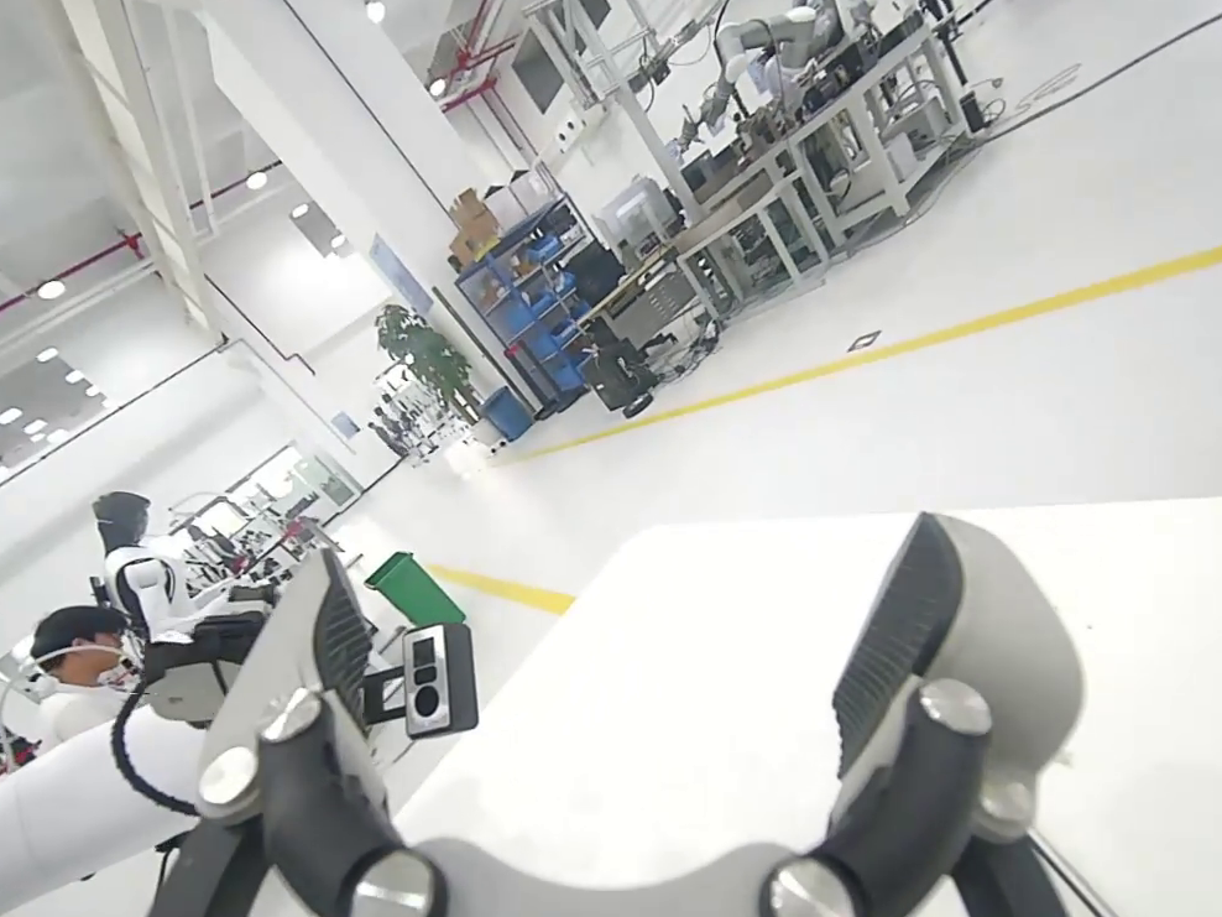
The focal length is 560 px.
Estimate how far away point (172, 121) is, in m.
5.005
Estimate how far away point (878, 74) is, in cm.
317.1
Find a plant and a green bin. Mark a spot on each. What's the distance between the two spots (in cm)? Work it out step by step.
Plant: at (408, 338), depth: about 581.5 cm
Green bin: at (397, 579), depth: about 275.6 cm
Offset in the image plane: about 242.1 cm
Depth offset = 581.5 - 275.6 = 305.9 cm
Straight-line distance = sqrt(offset in the image plane^2 + depth offset^2) = sqrt(242.1^2 + 305.9^2) = 390.1 cm
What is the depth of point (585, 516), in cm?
301.4
